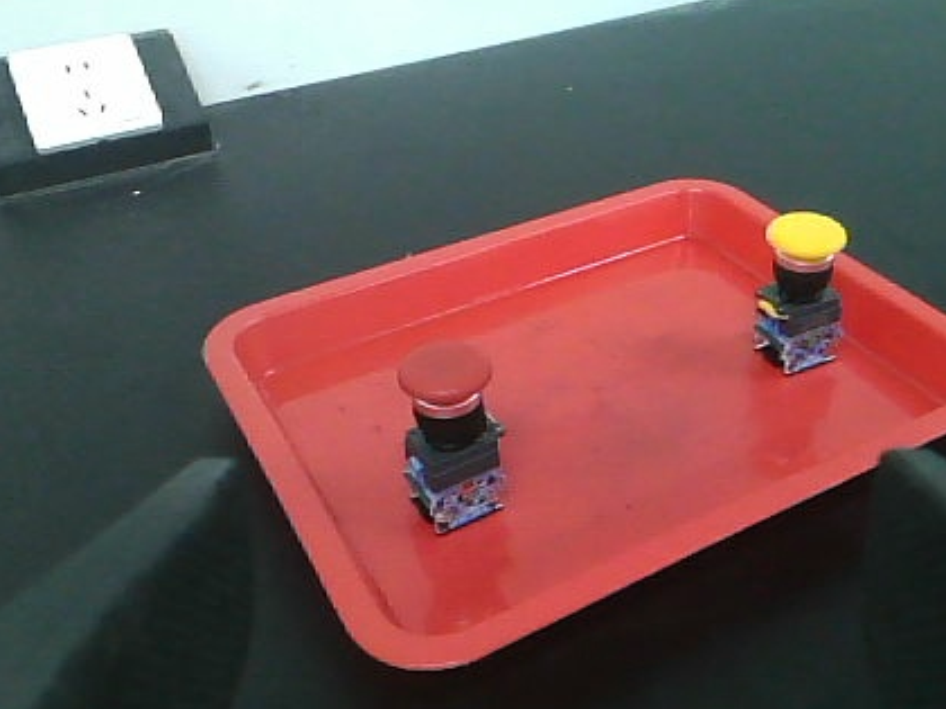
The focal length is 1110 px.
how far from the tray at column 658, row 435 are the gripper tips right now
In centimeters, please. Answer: About 42.1 centimeters from the tray at column 658, row 435.
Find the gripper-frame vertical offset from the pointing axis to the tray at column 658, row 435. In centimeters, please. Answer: It's 20.9 centimeters down in the gripper's frame.
